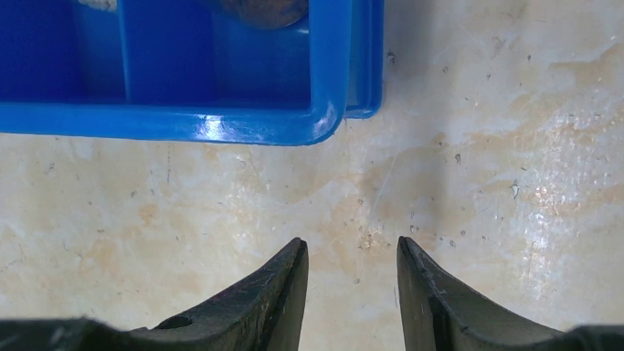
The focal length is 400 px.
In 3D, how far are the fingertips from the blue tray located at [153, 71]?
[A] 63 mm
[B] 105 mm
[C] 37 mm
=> B
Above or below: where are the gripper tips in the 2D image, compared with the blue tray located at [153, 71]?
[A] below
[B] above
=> A
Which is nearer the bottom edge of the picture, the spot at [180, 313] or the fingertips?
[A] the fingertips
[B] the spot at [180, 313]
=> B
